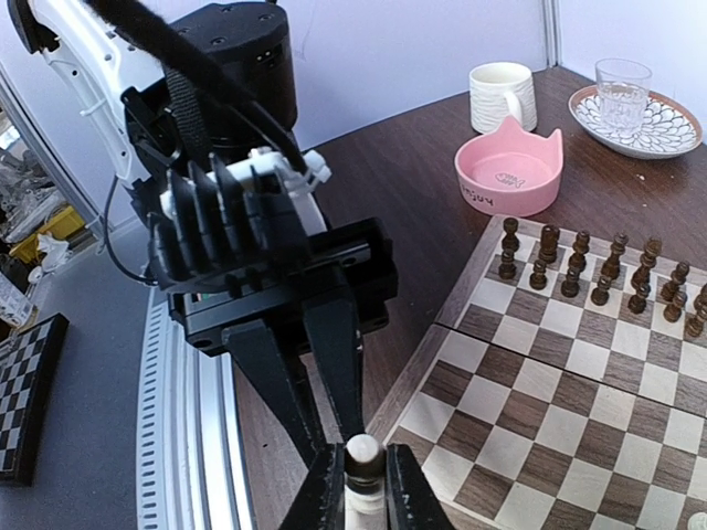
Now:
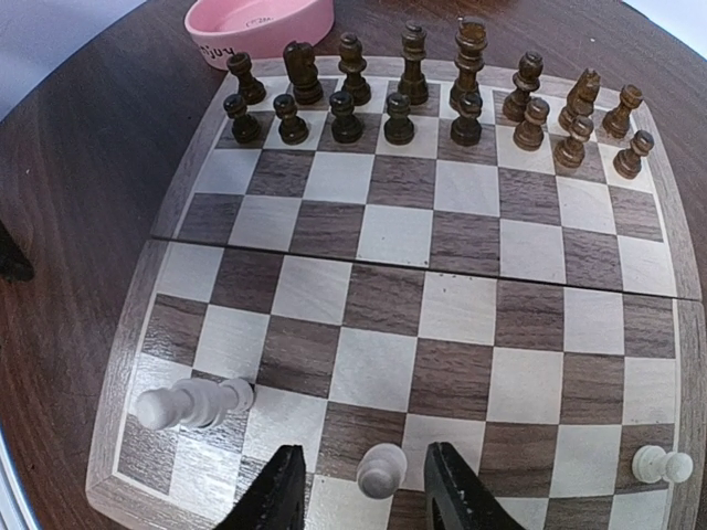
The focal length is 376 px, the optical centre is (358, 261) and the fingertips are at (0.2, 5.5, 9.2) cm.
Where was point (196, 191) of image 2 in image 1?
[471, 302]
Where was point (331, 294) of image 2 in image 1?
[548, 385]
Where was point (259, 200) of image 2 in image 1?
[512, 320]
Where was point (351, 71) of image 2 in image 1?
[580, 252]
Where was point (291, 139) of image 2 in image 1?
[536, 286]
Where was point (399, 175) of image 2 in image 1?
[595, 324]
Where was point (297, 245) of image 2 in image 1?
[533, 353]
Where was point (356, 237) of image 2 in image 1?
[566, 356]
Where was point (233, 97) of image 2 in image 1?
[507, 251]
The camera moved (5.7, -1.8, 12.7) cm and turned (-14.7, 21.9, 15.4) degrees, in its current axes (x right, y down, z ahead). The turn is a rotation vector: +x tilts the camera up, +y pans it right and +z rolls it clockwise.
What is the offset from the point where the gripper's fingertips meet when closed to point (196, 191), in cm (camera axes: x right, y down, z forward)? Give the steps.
Match in image 1: (471, 302)
Lens distortion: too large to triangulate
Estimated depth: about 18.4 cm
Right of the camera: about -8.6 cm
Down from the camera: about -3.7 cm
Offset = (right, down, depth) - fingertips = (-8.6, -3.7, 18.4) - (0.2, 5.5, 9.2) = (-8.8, -9.2, 9.2) cm
Would closing now pinch that exact spot? no
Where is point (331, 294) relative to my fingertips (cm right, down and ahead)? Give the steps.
Match in image 1: (548, 385)
Lens distortion: too large to triangulate
Estimated depth: about 15.4 cm
Right of the camera = (x - centre x) * depth / focal length = (331 - 358) * 15.4 / 376 = -1.1 cm
Down from the camera = (y - centre y) * depth / focal length = (294 - 261) * 15.4 / 376 = 1.4 cm
Offset = (right, down, depth) - fingertips = (-1.1, 1.4, 15.4) - (0.2, 5.5, 9.2) = (-1.3, -4.1, 6.2) cm
Would closing now pinch that exact spot? no
